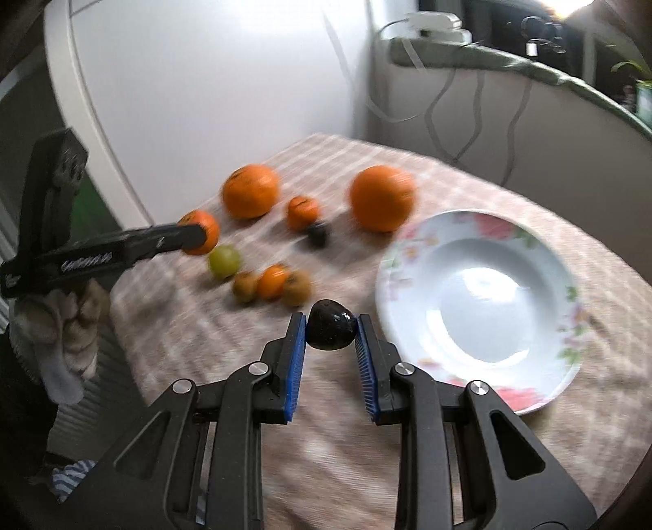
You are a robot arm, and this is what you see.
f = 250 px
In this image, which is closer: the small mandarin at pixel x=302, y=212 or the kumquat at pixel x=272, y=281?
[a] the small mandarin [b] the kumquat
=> b
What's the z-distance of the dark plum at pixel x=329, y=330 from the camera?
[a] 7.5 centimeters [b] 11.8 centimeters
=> b
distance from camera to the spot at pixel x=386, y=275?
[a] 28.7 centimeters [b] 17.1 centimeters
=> b
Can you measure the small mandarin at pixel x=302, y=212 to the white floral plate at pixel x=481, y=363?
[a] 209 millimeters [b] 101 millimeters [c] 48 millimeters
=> a
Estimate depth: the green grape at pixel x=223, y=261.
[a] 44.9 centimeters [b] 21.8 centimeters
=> b
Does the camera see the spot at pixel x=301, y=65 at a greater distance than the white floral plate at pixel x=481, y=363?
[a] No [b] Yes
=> b
